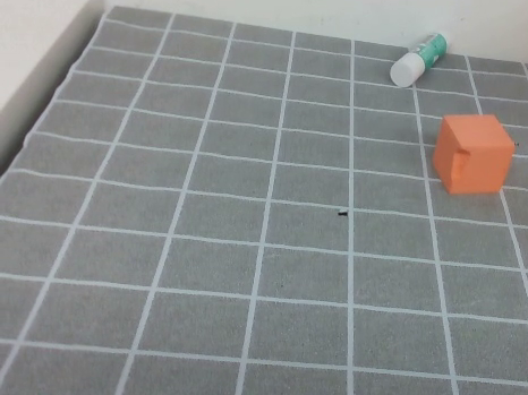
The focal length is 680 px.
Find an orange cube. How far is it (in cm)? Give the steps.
Position in the image: (474, 147)
Edges: (434, 154), (512, 154)
Size in pixels = 512 - 434 = 78 px
True size: about 5.2 cm
Depth = focal length * true size / size in pixels = 680 * 5.2 / 78 = 45.3 cm
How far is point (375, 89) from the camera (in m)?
0.535
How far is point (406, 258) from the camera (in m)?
0.392
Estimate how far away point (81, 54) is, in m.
0.539
